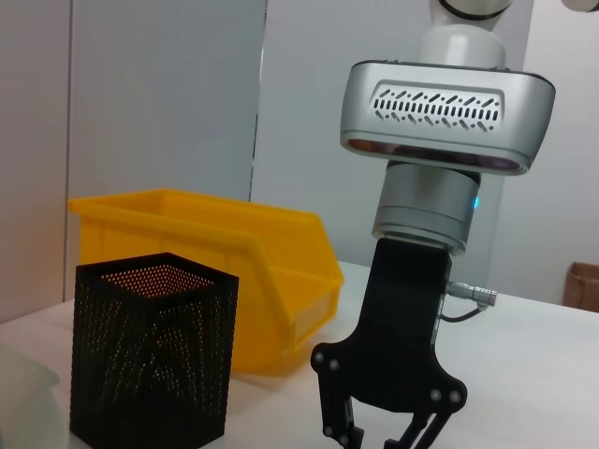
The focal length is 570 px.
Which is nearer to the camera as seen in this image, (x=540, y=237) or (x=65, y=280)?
(x=65, y=280)

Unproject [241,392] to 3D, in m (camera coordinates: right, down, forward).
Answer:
(-0.040, 0.129, 0.445)

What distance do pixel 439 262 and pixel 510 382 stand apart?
0.922 feet

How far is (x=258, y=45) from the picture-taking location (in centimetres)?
89.5

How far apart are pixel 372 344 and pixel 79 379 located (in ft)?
0.609

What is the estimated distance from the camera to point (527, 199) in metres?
2.627

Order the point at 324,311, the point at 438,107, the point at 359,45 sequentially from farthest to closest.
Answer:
the point at 359,45 → the point at 324,311 → the point at 438,107

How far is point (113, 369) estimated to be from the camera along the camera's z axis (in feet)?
1.089

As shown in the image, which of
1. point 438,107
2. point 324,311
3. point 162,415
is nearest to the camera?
point 438,107

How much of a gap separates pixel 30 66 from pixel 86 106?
77mm

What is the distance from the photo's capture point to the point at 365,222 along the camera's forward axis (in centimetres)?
93.4

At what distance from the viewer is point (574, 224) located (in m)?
2.612

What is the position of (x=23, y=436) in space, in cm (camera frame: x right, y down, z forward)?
(-14.0, 10.9, 30.0)

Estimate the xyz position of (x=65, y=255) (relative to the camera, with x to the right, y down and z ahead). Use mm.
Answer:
(-233, 29, 587)

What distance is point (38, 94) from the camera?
524 millimetres

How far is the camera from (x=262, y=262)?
43.4 cm

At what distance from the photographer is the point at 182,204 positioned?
607 millimetres

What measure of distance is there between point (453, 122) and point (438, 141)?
0.41 inches

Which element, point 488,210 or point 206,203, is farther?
point 488,210

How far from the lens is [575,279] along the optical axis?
253.9 centimetres

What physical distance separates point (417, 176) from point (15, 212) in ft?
1.287

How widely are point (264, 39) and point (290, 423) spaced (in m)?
0.663
